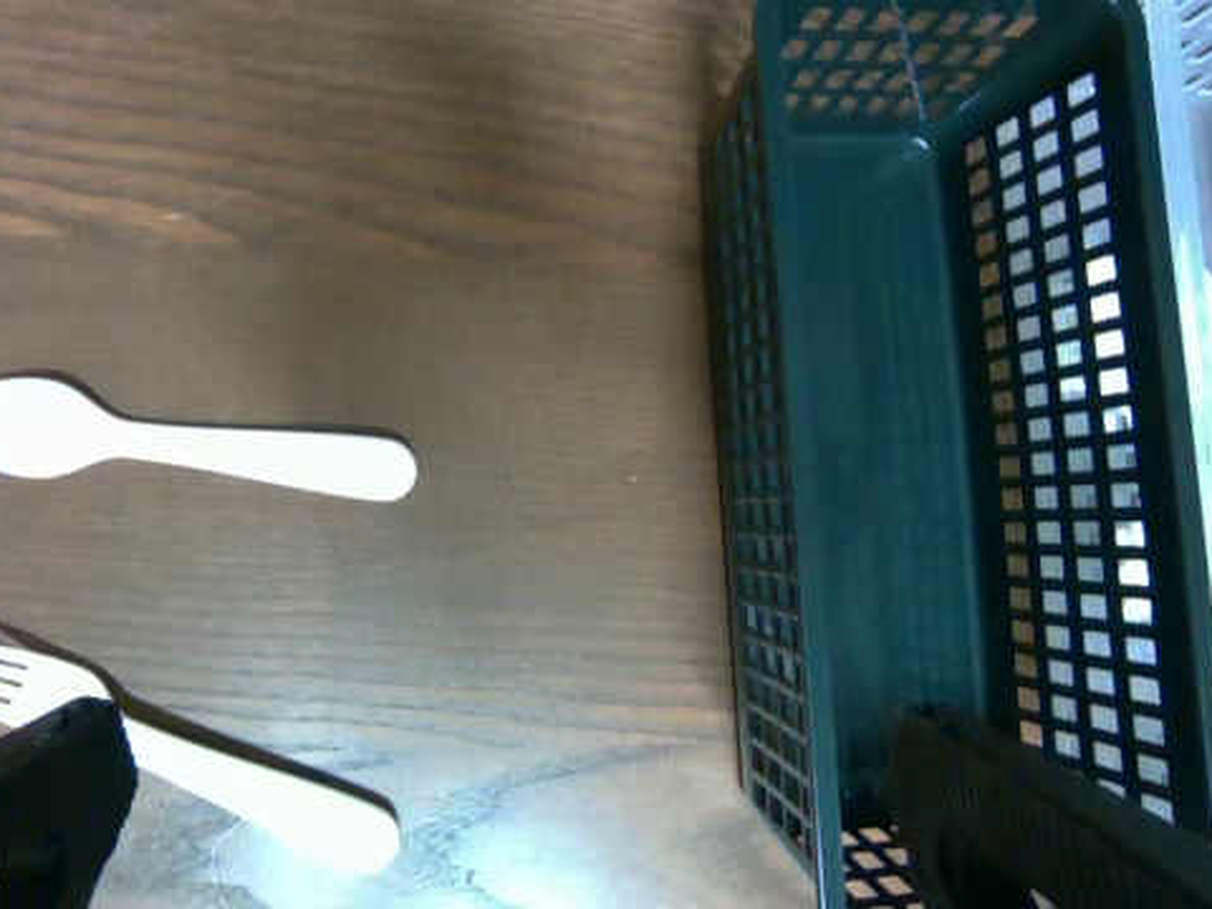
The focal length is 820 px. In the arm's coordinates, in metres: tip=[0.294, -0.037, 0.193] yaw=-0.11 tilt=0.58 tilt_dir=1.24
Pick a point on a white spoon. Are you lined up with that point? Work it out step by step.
White spoon: pixel (31, 430)
Spot straight below the gripper: (415, 608)
Offset right in the image ≈ -0.135 m
Offset up in the image ≈ 0.060 m
Image right, in the arm's axes = (cos(yaw), sin(yaw)) = (cos(-0.11), sin(-0.11)) = (0.994, -0.110)
Image up, in the arm's axes = (-sin(yaw), cos(yaw)) = (0.110, 0.994)
Move = offset right · image right + offset up · image up = -0.135 · (0.994, -0.110) + 0.060 · (0.110, 0.994) = (-0.128, 0.074) m
New position = tip + move = (0.294, -0.037) + (-0.128, 0.074) = (0.166, 0.037) m
Length of the move = √((-0.128)² + 0.074²) = 0.148 m
Lined up (within 0.02 m)? 0.148 ≥ 0.02, so no
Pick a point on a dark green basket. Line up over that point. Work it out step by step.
Dark green basket: pixel (968, 564)
Spot straight below the gripper: (415, 608)
Offset right in the image ≈ 0.215 m
Offset up in the image ≈ 0.017 m
Image right, in the arm's axes = (cos(yaw), sin(yaw)) = (cos(-0.11), sin(-0.11)) = (0.994, -0.110)
Image up, in the arm's axes = (-sin(yaw), cos(yaw)) = (0.110, 0.994)
Move = offset right · image right + offset up · image up = 0.215 · (0.994, -0.110) + 0.017 · (0.110, 0.994) = (0.216, -0.007) m
New position = tip + move = (0.294, -0.037) + (0.216, -0.007) = (0.510, -0.044) m
Length of the move = √(0.216² + (-0.007)²) = 0.216 m
Already lined up (within 0.02 m)? 0.216 ≥ 0.02, so no
